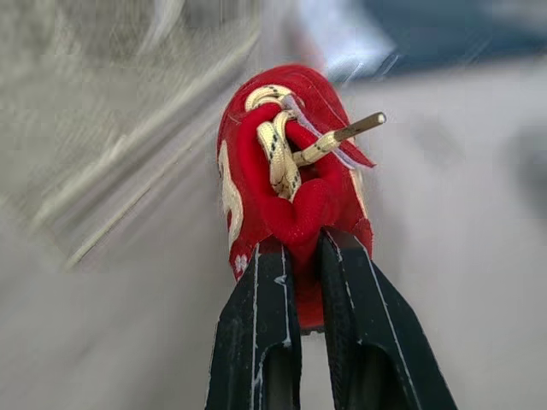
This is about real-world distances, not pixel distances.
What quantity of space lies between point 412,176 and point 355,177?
0.113 m

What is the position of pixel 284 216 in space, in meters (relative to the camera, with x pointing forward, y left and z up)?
(0.090, -0.003, -0.002)

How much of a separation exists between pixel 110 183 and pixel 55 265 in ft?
0.215

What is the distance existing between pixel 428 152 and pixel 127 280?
21.4 centimetres

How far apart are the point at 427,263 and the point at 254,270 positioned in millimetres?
130

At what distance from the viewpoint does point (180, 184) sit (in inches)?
8.87

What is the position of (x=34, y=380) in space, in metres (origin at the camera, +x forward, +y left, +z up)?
(0.142, 0.101, -0.073)

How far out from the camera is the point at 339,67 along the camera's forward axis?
287 mm

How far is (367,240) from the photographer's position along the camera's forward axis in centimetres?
11.8

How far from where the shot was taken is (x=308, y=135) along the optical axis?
0.114 meters

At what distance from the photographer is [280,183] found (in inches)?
4.29

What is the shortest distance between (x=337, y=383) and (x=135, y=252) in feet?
0.499

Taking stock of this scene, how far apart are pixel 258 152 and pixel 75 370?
123 millimetres

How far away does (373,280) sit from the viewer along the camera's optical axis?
69mm

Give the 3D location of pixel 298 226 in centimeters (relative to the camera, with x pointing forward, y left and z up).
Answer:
(8.6, -0.7, -0.5)

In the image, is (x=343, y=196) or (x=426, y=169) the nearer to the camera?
(x=343, y=196)

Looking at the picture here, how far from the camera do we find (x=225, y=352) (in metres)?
0.060

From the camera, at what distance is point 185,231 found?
0.653 ft

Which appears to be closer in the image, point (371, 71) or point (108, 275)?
point (108, 275)

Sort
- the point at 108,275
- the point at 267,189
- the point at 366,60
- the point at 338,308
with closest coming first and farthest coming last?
the point at 338,308 → the point at 267,189 → the point at 108,275 → the point at 366,60

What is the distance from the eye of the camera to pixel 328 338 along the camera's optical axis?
0.245 ft

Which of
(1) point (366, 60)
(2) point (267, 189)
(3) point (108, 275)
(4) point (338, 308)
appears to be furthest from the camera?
(1) point (366, 60)

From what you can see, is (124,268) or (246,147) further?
(124,268)
